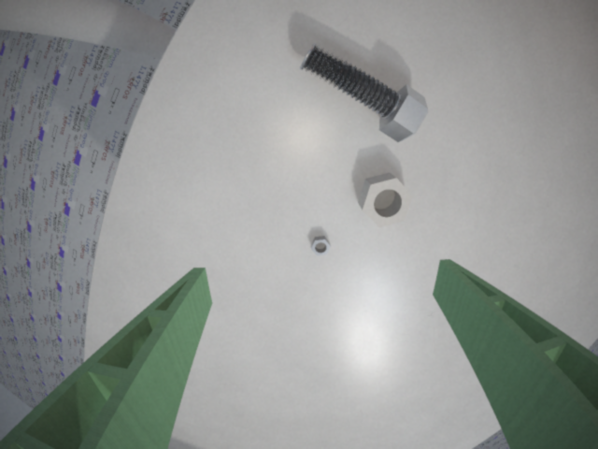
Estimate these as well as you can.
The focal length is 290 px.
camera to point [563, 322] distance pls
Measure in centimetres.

27.3 cm

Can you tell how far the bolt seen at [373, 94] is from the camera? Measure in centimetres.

15.7 cm

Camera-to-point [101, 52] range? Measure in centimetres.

86.0 cm

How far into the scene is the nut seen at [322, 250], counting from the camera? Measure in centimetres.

22.2 cm

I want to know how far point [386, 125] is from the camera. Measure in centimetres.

16.7 cm

